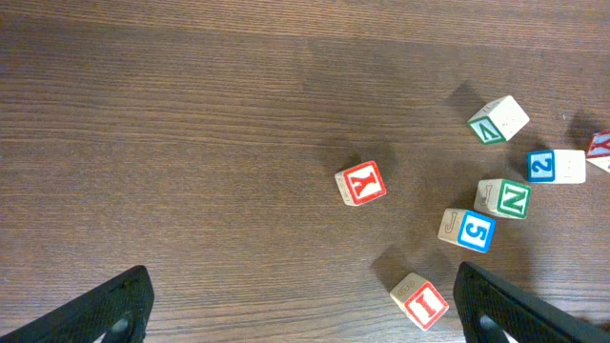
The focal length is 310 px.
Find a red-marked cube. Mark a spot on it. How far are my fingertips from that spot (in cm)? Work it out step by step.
Where the fingertips would meet: at (303, 282), depth ≈ 9.5 cm
Red-marked cube: at (358, 180), depth ≈ 25.2 cm
Ahead = object depth - fingertip depth = 25.2 - 9.5 = 15.7 cm
Right of the fingertips ≈ 4.3 cm
Down from the fingertips ≈ -2.8 cm
Distance = sqrt(ahead^2 + right^2 + down^2) = sqrt(15.7^2 + 4.3^2 + (-2.8)^2) = 16.5 cm
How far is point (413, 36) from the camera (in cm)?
30.3
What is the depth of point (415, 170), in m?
0.29
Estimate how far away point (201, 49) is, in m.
0.28
